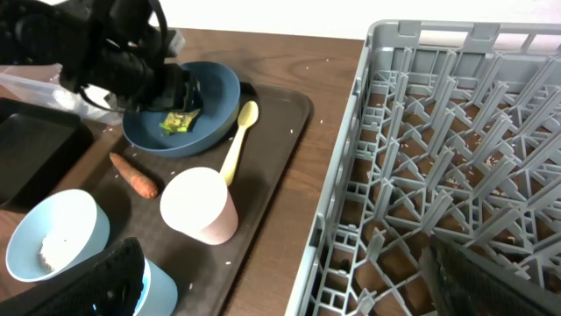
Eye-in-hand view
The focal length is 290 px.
Q1. Compared with the jaws, is the carrot at column 143, row 184 on the left or the right? Return JSON.
A1. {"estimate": "left"}

Q2. Along the approach axis, how far is the yellow spoon at column 248, row 117 ahead of the jaws (millimeters)? No need to be exact. Return JSON.
A2. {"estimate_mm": 384}

Q3. Given the gripper's current pointing direction, how far ahead of the fingertips is the carrot at column 143, row 184 (millimeters)? No need to be exact. Return JSON.
A3. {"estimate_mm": 281}

Q4. On which side, left or right, of the fingers is the brown tray at column 191, row 260? Return JSON.
A4. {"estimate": "left"}

Q5. Along the line the hand is pointing, how far ahead of the fingertips does the brown tray at column 191, row 260 lie (millimeters)? No need to be exact. Return JSON.
A5. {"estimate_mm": 199}

Q6. Lateral offset direction of the yellow spoon at column 248, row 117 relative to the TCP: left or right? Return JSON.
A6. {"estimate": "left"}

